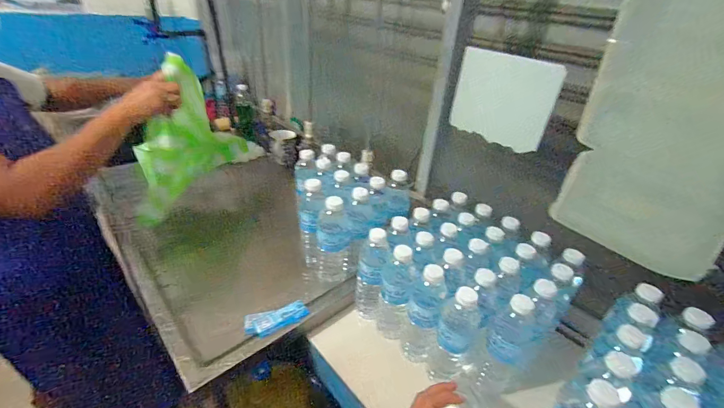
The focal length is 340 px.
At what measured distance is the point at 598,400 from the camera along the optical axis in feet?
1.293

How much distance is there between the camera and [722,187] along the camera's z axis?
1.571ft

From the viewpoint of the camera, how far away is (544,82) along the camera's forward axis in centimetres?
59.7

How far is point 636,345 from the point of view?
1.564 feet

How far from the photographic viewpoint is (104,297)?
960 mm

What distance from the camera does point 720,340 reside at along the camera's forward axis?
1.578ft

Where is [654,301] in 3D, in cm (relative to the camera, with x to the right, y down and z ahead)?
(47.1, 15.7, 54.1)

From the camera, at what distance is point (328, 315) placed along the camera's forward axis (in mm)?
686

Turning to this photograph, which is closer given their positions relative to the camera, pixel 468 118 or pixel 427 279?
pixel 427 279

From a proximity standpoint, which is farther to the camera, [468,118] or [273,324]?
[468,118]

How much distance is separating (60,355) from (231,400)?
0.461 metres

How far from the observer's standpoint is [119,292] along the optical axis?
3.278 ft

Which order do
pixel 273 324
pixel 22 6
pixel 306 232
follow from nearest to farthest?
pixel 273 324 < pixel 306 232 < pixel 22 6

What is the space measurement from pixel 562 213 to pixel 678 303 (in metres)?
0.215

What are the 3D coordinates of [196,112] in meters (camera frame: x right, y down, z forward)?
(-0.383, -0.210, 0.775)

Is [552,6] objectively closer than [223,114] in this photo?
Yes

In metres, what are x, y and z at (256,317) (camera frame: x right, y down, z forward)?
(-0.198, 0.214, 0.630)

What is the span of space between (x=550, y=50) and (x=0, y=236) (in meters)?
1.290

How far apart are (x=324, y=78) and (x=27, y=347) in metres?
1.183

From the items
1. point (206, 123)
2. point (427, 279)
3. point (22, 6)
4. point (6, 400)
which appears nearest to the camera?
point (427, 279)

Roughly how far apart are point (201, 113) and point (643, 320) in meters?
0.944

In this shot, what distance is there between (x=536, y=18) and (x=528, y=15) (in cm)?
2.3

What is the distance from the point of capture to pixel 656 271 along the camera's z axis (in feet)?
1.863
